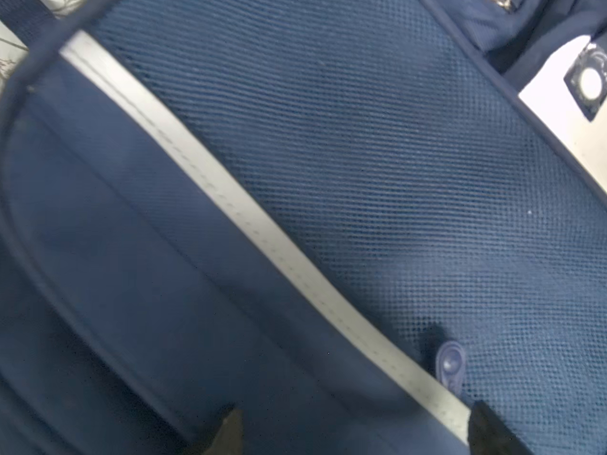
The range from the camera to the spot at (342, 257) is 109 mm.
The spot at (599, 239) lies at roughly 118 mm from the camera.
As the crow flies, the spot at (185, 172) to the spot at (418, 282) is 84 mm.
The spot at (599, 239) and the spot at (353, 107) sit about 114 mm from each other.
